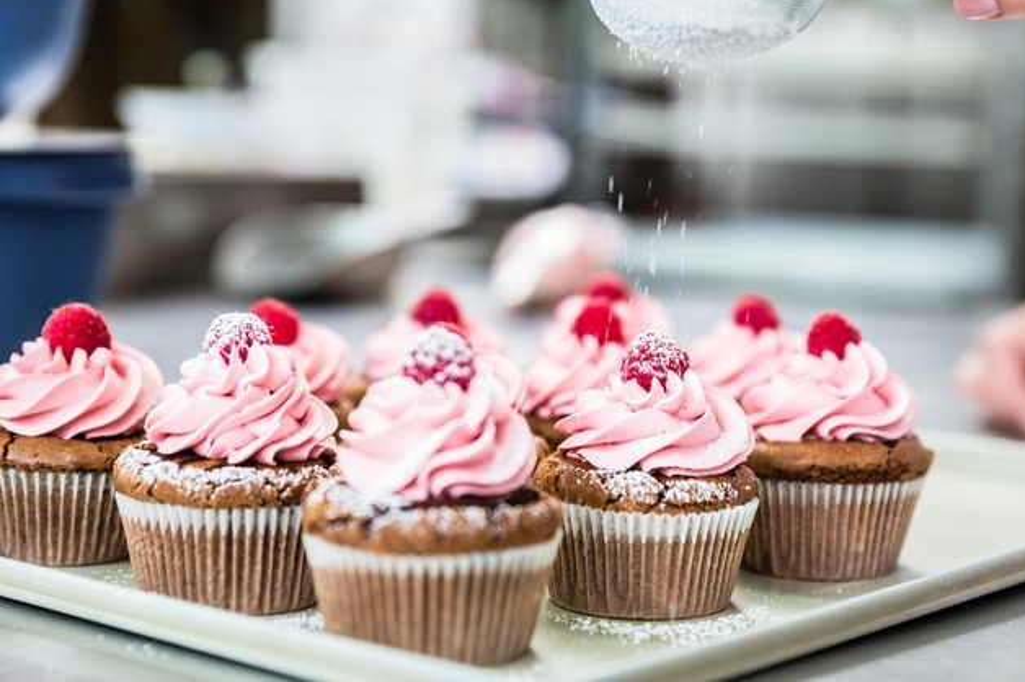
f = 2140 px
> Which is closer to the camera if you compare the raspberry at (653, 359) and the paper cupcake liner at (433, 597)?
the paper cupcake liner
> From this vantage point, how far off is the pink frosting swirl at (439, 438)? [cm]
58.4 cm
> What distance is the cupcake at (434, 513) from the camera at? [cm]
57.6 cm
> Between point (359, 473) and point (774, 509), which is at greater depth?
point (774, 509)
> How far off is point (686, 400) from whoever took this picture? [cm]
66.3 cm
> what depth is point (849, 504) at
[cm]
70.0 cm
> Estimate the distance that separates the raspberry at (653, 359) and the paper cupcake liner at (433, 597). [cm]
12.9 cm
